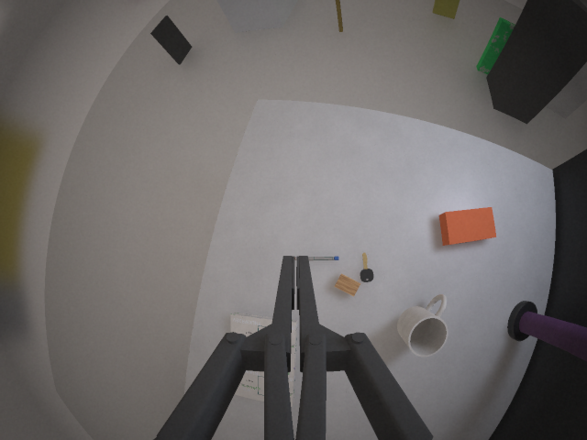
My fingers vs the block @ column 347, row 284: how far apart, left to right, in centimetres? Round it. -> right by 9cm
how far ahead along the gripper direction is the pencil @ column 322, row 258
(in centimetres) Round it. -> 25cm
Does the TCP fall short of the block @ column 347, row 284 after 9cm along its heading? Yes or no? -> yes
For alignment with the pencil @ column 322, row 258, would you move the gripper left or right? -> right
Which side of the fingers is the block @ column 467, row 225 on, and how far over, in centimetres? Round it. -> right by 32cm
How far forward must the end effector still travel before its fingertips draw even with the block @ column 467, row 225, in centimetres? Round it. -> 20cm
